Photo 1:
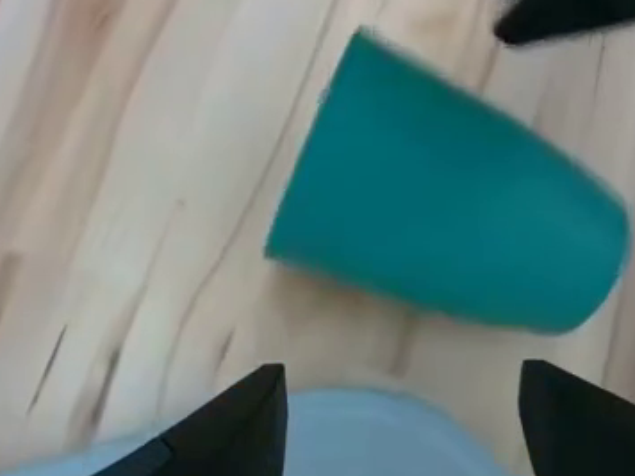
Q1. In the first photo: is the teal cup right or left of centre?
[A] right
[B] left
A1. A

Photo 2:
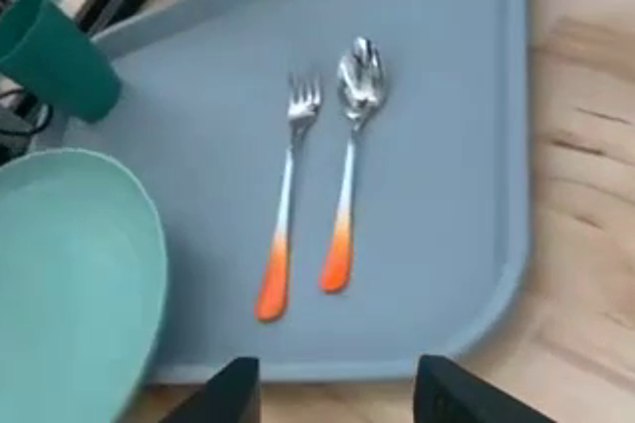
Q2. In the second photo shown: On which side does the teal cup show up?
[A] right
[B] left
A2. B

